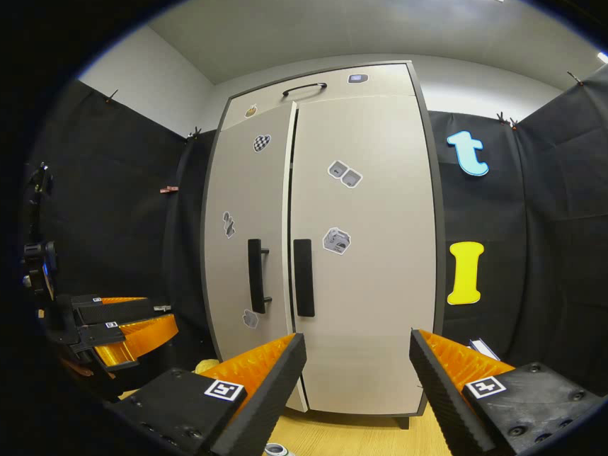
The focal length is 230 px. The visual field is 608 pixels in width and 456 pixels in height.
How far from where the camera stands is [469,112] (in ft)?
3.058

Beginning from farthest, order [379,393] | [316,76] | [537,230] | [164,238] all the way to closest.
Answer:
[164,238]
[537,230]
[316,76]
[379,393]

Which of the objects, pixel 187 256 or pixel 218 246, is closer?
pixel 218 246

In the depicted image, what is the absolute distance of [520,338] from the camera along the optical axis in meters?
0.577

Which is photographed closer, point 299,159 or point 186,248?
point 299,159

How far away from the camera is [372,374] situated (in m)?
0.340

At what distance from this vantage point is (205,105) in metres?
1.615

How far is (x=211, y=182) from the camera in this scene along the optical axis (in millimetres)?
546

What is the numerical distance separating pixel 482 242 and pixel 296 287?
0.874 meters

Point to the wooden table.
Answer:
(359, 447)

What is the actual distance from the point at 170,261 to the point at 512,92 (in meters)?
2.655

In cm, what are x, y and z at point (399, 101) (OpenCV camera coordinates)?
(18.1, -30.4, 37.5)

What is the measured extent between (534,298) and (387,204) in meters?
0.981

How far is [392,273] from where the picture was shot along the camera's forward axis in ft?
1.141

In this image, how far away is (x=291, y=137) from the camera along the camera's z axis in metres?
0.461

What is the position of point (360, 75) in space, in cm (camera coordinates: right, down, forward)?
(11.1, -42.8, 42.8)

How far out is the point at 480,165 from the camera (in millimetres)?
800

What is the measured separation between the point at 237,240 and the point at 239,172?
0.176m
